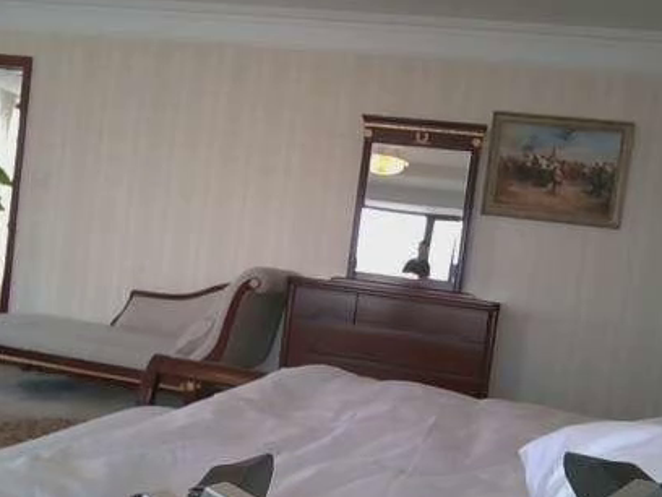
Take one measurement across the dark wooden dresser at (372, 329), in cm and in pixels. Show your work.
True size ≈ 107.4 cm
Edges: (288, 316), (492, 349)
Size in pixels = √((492 − 288)² + (349 − 316)²) = 207 px
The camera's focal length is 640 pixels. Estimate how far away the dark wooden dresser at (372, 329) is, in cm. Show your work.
Depth = focal length × true size / size in pixels = 640 × 107.4 / 207 = 332.1 cm
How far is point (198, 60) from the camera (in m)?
3.866
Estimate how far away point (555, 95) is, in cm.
355.5
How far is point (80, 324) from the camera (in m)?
3.810
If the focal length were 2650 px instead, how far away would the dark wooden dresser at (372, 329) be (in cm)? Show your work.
Depth = focal length × true size / size in pixels = 2650 × 107.4 / 207 = 1374.9 cm
